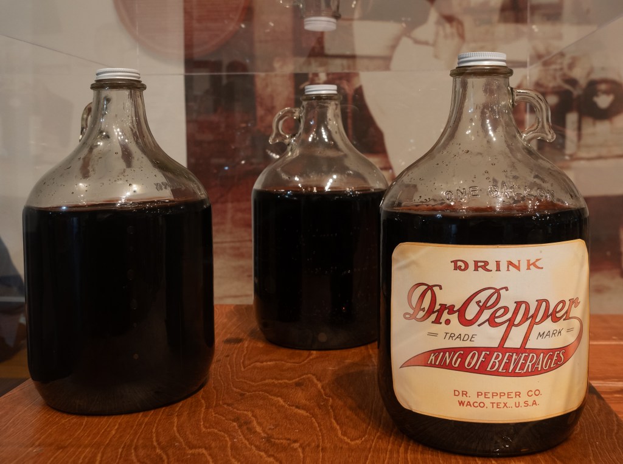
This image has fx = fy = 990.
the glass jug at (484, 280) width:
6.2 in
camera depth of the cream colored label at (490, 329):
28.9 in
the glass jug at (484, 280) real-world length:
12.0 in
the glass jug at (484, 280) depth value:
28.7 in
